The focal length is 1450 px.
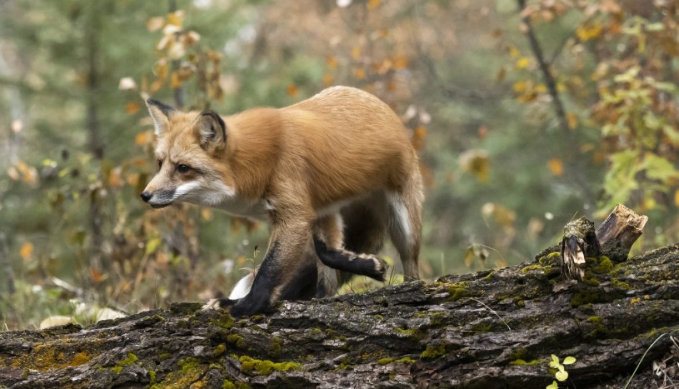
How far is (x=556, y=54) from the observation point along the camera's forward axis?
2158cm

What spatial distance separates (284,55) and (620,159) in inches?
978

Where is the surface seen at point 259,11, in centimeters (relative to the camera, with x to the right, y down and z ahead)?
(-283, -647, 5144)

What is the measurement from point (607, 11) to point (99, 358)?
1160cm

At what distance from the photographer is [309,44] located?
48469 mm

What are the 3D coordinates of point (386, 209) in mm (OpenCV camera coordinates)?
(415, 136, 12969)

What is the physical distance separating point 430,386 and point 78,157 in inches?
405

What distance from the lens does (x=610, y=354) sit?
7.66 meters

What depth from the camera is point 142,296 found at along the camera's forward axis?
639 inches

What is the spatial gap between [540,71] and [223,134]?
47.6 feet

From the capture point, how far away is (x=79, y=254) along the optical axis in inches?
651

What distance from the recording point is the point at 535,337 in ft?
25.8

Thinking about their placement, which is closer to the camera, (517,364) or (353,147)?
(517,364)

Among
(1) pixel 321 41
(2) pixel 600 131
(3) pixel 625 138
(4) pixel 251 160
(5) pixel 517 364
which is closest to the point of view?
(5) pixel 517 364

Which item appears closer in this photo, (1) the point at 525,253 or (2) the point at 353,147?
(2) the point at 353,147

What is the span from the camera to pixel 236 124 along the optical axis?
11.6 metres

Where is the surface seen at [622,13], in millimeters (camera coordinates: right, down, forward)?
(3637, -2324, 18672)

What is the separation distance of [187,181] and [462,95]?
14265mm

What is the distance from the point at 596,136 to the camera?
88.7ft

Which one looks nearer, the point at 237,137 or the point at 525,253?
the point at 237,137

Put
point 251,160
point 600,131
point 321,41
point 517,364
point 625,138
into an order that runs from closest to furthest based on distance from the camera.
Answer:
point 517,364 → point 251,160 → point 625,138 → point 600,131 → point 321,41

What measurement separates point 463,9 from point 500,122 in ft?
22.7

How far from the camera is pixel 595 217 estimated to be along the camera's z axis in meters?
18.6
